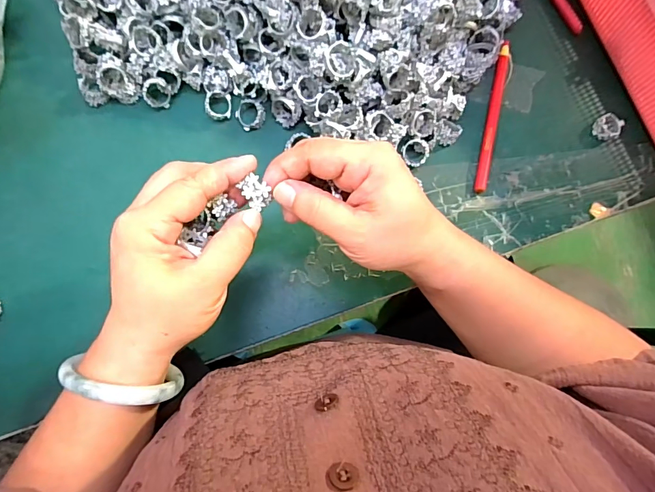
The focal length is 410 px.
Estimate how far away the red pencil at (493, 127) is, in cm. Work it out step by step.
Edges: (508, 41), (477, 194)
True size across the view: about 13.8 cm
Size in pixels = sqrt((508 - 477)^2 + (194 - 41)^2) = 156 px
Depth = focal length * true size / size in pixels = 410 * 13.8 / 156 = 36.3 cm
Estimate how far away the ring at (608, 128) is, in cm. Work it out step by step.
Edges: (591, 126), (624, 126)
True size across the view: about 3.0 cm
Size in pixels = 624 - 591 = 33 px
Depth = focal length * true size / size in pixels = 410 * 3.0 / 33 = 37.3 cm
